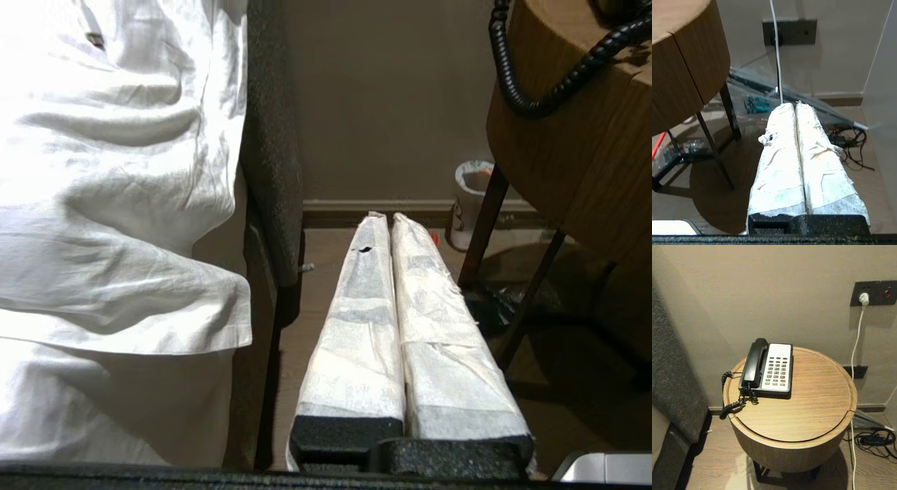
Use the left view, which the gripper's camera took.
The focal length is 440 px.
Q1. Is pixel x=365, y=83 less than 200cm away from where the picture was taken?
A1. yes

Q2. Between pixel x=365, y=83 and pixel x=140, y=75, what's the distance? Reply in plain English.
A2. The distance separating pixel x=365, y=83 and pixel x=140, y=75 is roughly 507mm.

